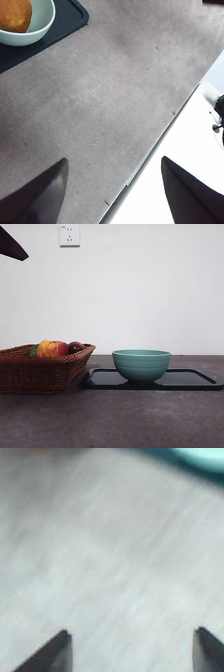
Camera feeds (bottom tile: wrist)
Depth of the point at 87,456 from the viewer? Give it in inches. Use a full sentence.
The point at 87,456 is at a depth of 15.8 inches.
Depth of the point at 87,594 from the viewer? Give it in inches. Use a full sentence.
The point at 87,594 is at a depth of 14.0 inches.
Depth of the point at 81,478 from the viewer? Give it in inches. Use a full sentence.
The point at 81,478 is at a depth of 15.5 inches.
